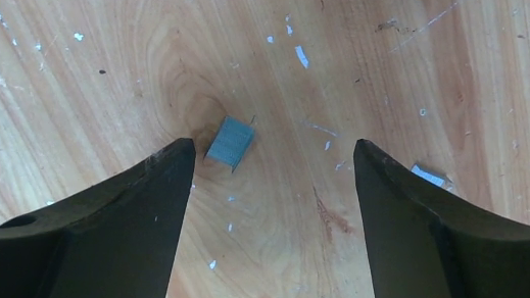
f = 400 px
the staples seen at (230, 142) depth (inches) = 6.1
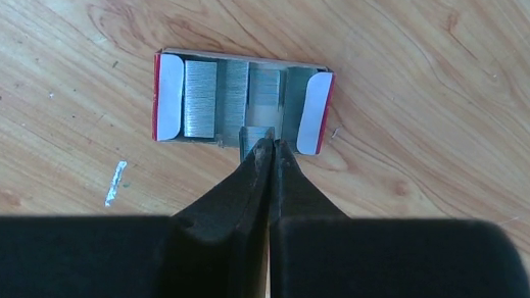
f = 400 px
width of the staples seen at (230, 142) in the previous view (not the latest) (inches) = 0.5
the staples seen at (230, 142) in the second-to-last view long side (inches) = 0.7
